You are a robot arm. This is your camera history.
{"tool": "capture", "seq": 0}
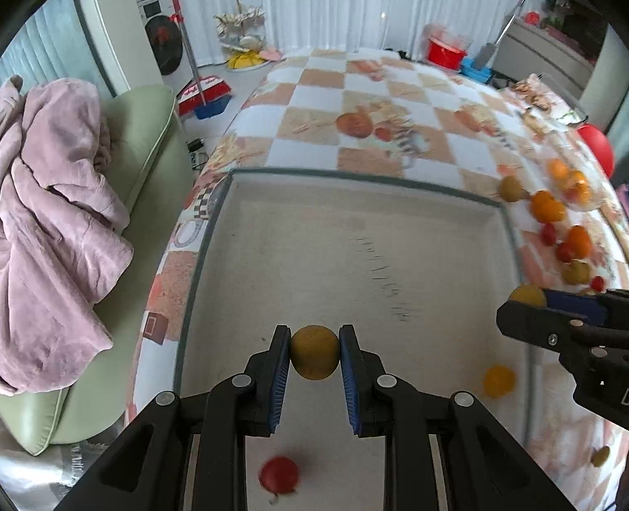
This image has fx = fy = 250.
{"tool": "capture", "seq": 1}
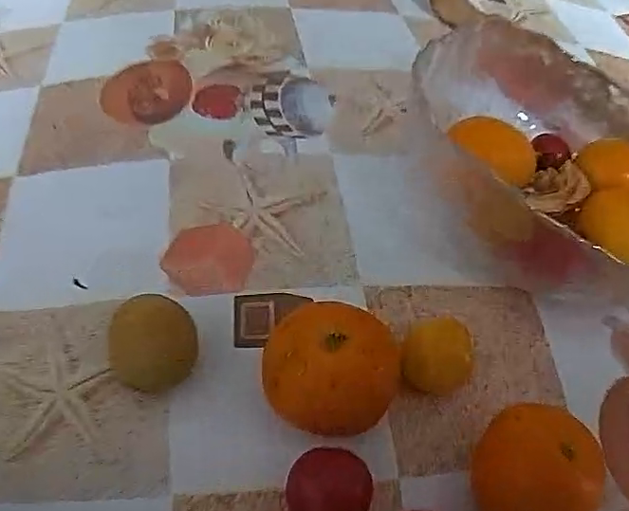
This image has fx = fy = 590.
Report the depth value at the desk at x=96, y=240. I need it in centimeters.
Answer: 20 cm
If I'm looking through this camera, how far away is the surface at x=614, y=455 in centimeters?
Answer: 17 cm
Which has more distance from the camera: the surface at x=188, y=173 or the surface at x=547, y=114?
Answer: the surface at x=547, y=114
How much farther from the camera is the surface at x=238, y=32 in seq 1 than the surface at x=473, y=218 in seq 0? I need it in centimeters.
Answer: 11 cm
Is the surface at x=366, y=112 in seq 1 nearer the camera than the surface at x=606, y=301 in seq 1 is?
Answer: no
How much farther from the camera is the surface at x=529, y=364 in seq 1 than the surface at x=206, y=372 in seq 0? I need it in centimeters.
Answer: 6 cm
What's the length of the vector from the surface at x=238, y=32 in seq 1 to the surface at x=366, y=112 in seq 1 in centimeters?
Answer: 9 cm
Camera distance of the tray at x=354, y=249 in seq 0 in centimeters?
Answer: 17 cm
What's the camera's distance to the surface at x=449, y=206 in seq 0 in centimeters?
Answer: 17 cm
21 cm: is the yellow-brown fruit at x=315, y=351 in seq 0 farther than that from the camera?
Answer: no
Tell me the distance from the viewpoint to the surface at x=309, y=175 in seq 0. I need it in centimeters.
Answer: 17 cm
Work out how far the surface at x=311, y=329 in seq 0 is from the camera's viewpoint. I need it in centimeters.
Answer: 11 cm
